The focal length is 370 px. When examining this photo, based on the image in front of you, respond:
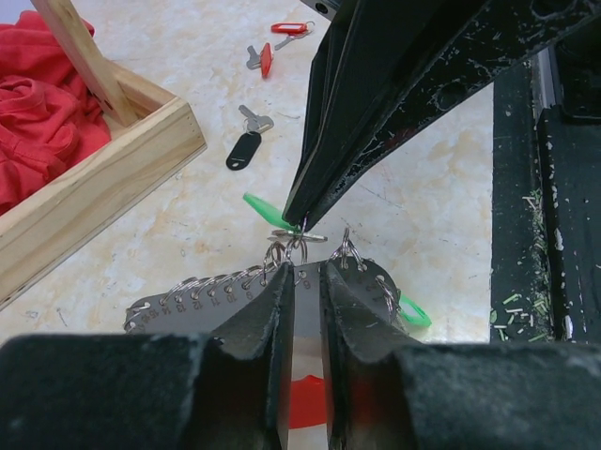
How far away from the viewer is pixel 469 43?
0.316 feet

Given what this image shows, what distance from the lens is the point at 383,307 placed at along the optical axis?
0.556 feet

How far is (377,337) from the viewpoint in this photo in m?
0.077

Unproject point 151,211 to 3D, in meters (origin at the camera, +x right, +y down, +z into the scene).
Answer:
(-0.131, -0.012, 0.312)

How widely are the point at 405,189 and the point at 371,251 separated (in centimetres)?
6.4

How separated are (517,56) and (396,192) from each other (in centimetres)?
19.9

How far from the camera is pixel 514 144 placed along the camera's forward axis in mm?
329

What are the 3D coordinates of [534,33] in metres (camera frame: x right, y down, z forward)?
(0.056, -0.047, 0.089)

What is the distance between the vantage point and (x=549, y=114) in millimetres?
318

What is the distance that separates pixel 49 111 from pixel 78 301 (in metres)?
0.167

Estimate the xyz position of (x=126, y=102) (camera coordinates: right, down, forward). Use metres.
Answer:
(-0.180, -0.123, 0.365)

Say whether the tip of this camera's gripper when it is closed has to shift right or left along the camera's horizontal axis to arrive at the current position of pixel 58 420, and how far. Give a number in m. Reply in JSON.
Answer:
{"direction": "left", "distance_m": 0.021}

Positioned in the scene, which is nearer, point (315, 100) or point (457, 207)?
point (315, 100)

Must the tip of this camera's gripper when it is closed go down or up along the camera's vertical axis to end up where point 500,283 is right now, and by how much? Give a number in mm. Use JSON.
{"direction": "down", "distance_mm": 21}

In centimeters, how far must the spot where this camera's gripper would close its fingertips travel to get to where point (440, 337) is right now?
12.1

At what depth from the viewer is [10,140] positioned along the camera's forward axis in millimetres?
278

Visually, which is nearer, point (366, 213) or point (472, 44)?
point (472, 44)

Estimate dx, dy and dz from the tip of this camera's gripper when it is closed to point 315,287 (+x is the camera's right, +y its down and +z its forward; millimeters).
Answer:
(3, 9, 18)

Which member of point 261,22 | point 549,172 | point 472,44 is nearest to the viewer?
point 472,44

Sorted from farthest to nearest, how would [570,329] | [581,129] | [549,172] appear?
[581,129] > [549,172] > [570,329]

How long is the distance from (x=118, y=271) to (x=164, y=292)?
0.046 m

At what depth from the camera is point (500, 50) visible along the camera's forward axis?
0.312 feet

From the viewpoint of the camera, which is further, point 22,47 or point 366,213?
point 22,47

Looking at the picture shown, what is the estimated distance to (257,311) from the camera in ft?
0.311

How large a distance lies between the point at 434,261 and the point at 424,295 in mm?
28

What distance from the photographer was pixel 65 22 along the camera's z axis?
0.295 metres

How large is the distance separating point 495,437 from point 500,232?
0.283 m
